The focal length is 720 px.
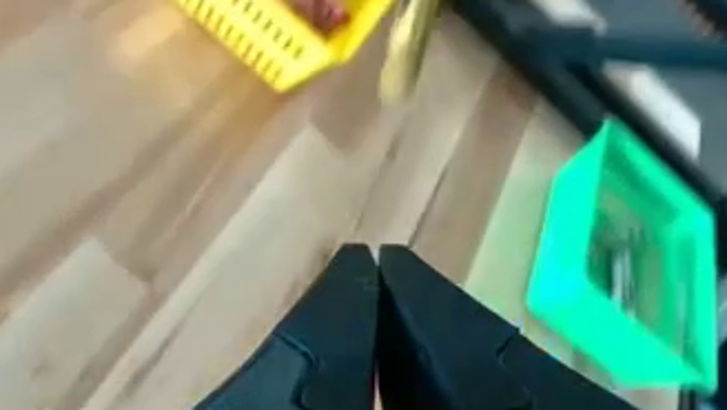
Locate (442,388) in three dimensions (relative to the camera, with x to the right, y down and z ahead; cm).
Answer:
(0.8, 1.8, 7.2)

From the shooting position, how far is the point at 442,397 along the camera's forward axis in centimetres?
7.2

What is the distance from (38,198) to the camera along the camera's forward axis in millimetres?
296

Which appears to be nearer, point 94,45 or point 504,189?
point 94,45

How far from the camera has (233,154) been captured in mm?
369

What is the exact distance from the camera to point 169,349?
30.4 centimetres

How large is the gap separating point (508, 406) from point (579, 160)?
468 mm

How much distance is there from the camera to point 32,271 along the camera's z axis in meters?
0.28

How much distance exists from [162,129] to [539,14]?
1.129 ft

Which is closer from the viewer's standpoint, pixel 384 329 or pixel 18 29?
pixel 384 329

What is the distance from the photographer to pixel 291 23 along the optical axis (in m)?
0.36

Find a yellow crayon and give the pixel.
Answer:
[411,16]

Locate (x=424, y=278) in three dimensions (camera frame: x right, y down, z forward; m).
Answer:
(0.008, 0.009, 0.092)

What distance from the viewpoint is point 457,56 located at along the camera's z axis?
1.745ft

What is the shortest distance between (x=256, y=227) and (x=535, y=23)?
310 millimetres

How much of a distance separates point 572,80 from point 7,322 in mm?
456

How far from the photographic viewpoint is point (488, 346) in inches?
2.90
